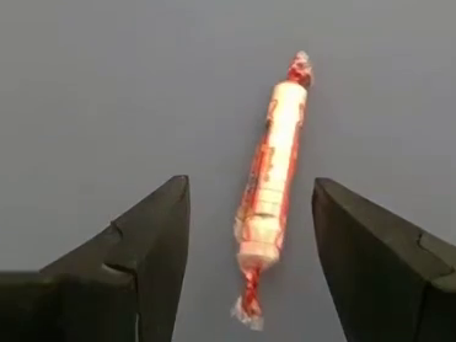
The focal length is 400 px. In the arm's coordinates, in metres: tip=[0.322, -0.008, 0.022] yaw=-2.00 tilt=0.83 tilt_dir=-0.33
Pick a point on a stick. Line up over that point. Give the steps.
Stick: at (266, 176)
Spot straight below the gripper: (257, 207)
Error right in the image ≈ 0.003 m
Error up in the image ≈ 0.010 m
Image right, in the arm's axes = (cos(yaw), sin(yaw)) = (cos(-2.00), sin(-2.00)) = (-0.416, -0.909)
Image up, in the arm's axes = (-sin(yaw), cos(yaw)) = (0.909, -0.416)
Move = error right × image right + error up × image up = 0.003 × (-0.416, -0.909) + 0.010 × (0.909, -0.416) = (0.008, -0.007) m
New position = tip + move = (0.322, -0.008) + (0.008, -0.007) = (0.330, -0.015) m
Length of the move = √(0.008² + (-0.007)²) = 0.011 m
Lined up to begin with (within 0.02 m)? 0.011 < 0.02, so yes
